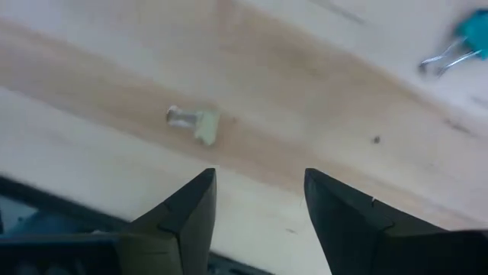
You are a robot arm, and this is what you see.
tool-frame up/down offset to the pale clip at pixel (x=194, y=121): up by 0.8 inches
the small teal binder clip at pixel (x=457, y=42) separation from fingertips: 3.5 inches
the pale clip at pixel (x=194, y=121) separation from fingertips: 1.8 inches
